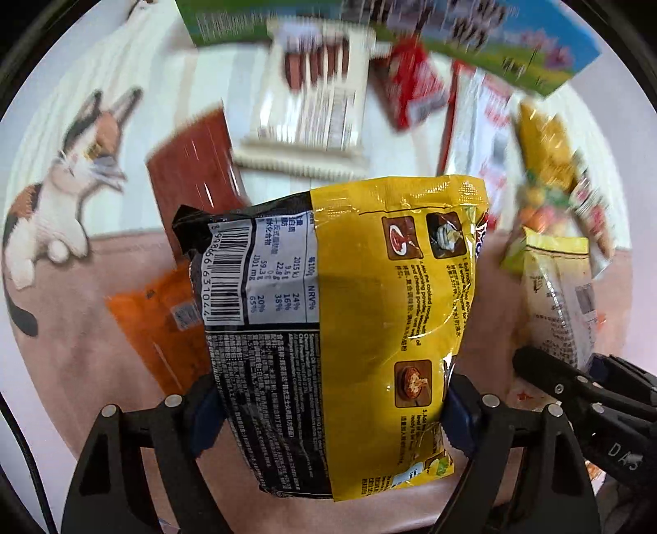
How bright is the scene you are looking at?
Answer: Well lit
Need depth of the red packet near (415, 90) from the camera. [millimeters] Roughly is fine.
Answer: Looks like 142 mm.
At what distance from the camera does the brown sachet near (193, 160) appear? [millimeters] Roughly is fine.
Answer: Somewhere near 130 mm.
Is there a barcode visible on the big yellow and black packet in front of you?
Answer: Yes, there is a barcode on its black side.
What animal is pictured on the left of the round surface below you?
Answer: A cat with white, orange and dark patches is pictured there.
